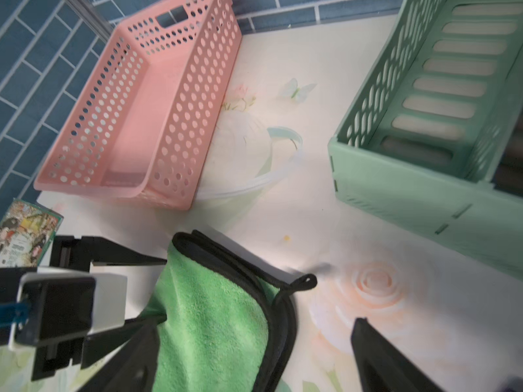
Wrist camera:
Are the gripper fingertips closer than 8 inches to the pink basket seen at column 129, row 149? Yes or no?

no

